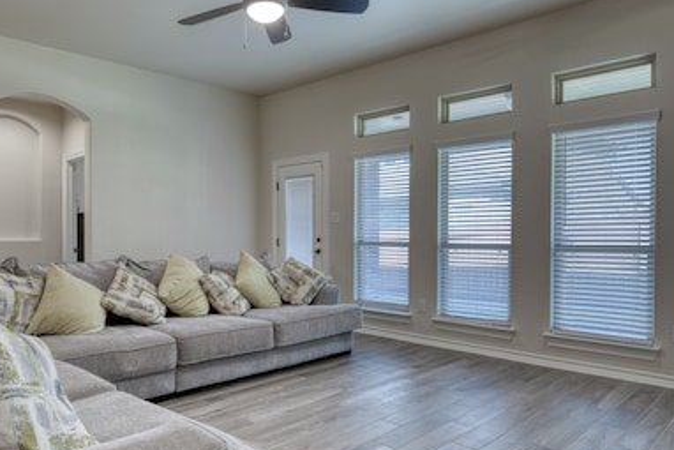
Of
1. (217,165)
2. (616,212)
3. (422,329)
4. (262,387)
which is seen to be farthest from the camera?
(217,165)

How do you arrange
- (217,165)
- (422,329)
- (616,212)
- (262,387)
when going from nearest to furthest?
(262,387) → (616,212) → (422,329) → (217,165)

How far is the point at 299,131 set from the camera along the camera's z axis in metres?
6.52

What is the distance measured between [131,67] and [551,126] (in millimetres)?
4382

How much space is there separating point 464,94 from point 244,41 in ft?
7.28

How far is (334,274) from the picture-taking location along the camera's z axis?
6.11 m

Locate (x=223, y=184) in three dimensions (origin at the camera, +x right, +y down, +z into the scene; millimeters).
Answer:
(-1529, -535, 6520)

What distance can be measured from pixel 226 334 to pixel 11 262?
5.30ft

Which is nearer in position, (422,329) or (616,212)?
(616,212)

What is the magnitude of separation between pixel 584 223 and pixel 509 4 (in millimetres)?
1913

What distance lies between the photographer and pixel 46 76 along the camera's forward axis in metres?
4.82

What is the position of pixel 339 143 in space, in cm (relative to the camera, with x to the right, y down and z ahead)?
(0, -97, 609)

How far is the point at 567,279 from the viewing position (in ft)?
14.7

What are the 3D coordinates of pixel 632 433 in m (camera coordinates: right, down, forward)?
(1.65, 1.18, 3.04)

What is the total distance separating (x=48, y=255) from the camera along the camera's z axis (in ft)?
23.6

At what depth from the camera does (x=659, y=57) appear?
4.08 meters

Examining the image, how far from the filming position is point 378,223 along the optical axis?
5.74 metres

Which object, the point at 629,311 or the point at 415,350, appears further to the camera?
the point at 415,350

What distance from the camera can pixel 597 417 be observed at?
129 inches

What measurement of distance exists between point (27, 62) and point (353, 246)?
3.95 metres

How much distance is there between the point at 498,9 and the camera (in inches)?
175

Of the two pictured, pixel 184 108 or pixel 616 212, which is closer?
pixel 616 212

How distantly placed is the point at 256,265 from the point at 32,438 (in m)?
3.46
